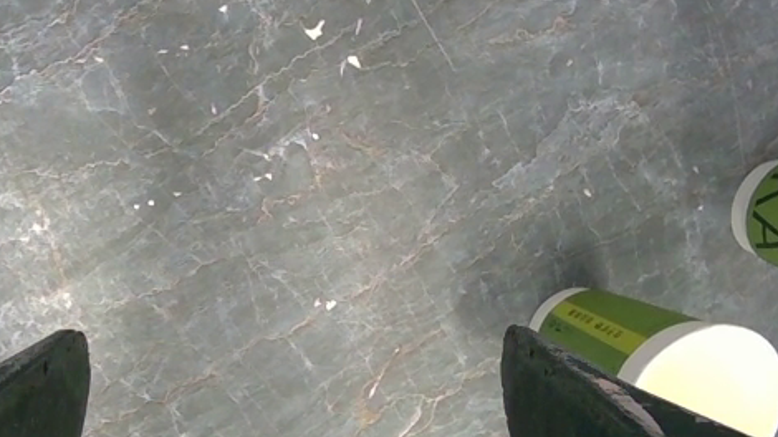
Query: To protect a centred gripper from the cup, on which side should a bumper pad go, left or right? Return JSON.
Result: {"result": "right"}
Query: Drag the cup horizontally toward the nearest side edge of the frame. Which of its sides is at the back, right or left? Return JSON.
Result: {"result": "left"}
